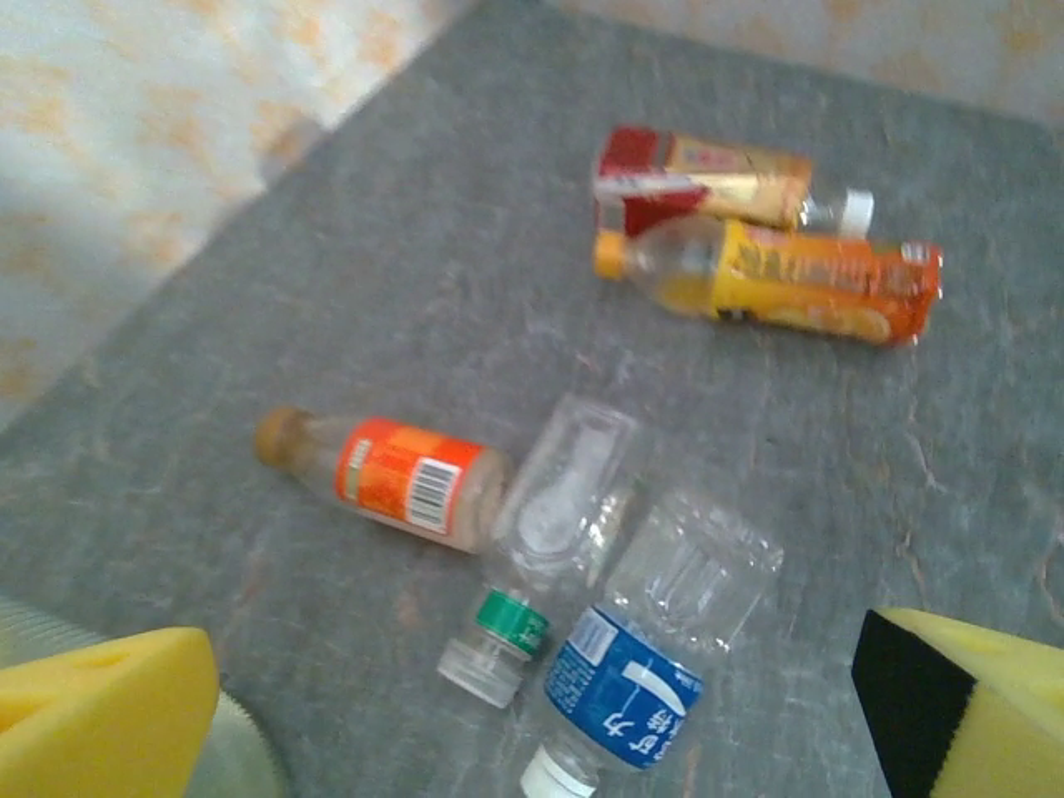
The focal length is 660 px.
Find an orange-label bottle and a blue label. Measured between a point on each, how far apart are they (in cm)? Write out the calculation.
Orange-label bottle: pixel (401, 472), depth ≈ 34.9 cm
Blue label: pixel (615, 685), depth ≈ 28.2 cm
Gap across the image ≈ 13.5 cm
Depth gap = 34.9 − 28.2 = 6.7 cm
Straight-line distance = √(gap across the image² + depth gap²) = √(13.5² + 6.7²) = 15.1 cm
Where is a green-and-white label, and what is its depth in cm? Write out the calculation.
Position in the image: (504, 615)
Edge pixels: (482, 604), (542, 639)
Size in pixels = √((542 − 482)² + (639 − 604)²) = 69 px
Actual size ≈ 3.5 cm
Distance from the camera = focal length × actual size ÷ size in pixels = 660 × 3.5 ÷ 69 = 33.5 cm
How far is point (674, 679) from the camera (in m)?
0.284
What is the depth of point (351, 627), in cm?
37.0
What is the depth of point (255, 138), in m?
0.550
